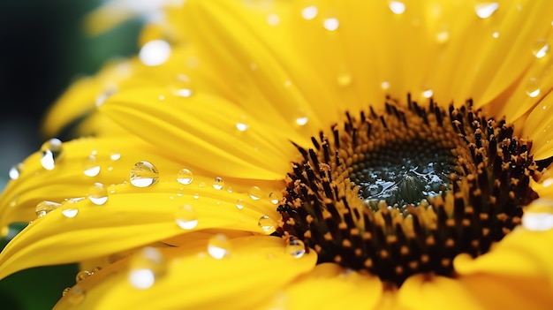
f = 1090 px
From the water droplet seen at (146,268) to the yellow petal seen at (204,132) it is 43 mm.
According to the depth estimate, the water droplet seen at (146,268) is 151 mm from the camera.
